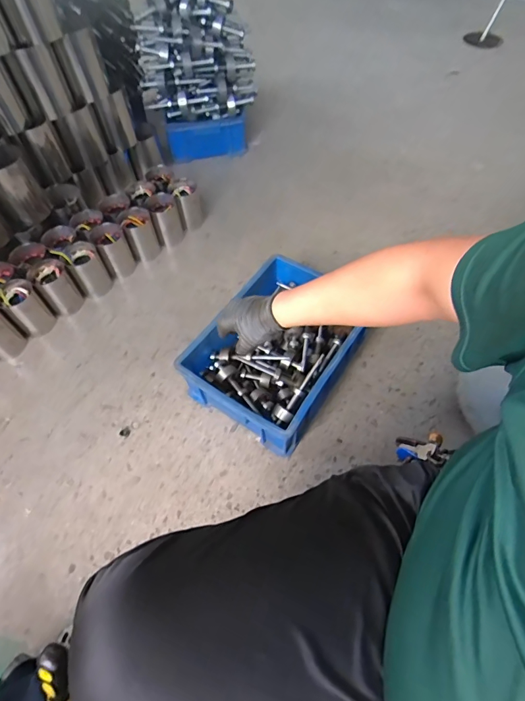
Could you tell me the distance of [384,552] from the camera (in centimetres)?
37.9

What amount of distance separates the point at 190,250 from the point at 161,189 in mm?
196

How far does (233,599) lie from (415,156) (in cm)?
162.7

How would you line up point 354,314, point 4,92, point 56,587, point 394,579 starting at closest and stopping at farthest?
point 394,579, point 354,314, point 56,587, point 4,92

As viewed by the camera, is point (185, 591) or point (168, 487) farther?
point (168, 487)

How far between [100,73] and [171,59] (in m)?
0.23

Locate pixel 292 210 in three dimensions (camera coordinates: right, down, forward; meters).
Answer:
(0.101, -0.463, 1.275)

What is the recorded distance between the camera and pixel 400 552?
15.00 inches

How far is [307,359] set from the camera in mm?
900

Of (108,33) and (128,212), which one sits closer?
(128,212)

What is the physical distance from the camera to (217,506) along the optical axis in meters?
0.79

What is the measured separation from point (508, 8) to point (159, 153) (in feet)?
5.51

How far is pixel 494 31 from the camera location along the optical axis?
169.7cm

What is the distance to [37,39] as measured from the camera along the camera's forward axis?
907 mm

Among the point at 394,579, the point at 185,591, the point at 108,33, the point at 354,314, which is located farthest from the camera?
the point at 108,33

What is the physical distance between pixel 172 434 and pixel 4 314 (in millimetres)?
500

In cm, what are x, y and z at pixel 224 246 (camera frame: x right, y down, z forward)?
(-12.0, -32.8, 122.6)

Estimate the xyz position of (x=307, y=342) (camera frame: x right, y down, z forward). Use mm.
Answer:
(105, -20, 905)

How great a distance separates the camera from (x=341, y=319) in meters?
0.55

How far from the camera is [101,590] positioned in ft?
1.09

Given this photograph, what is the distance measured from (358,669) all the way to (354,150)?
168.9 centimetres

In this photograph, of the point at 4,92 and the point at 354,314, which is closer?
the point at 354,314

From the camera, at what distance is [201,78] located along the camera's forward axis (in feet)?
3.89
